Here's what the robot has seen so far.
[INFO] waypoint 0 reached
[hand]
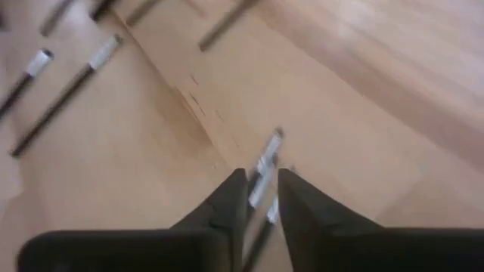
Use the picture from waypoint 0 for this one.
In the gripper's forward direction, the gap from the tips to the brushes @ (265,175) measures 4.7 cm.
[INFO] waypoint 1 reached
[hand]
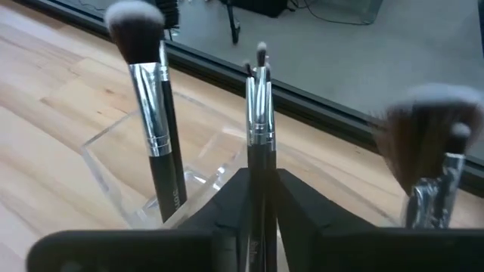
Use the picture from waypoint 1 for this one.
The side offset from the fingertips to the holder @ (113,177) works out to 10.9 cm left.
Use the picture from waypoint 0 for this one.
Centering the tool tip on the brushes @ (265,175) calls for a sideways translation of 0.7 cm right.
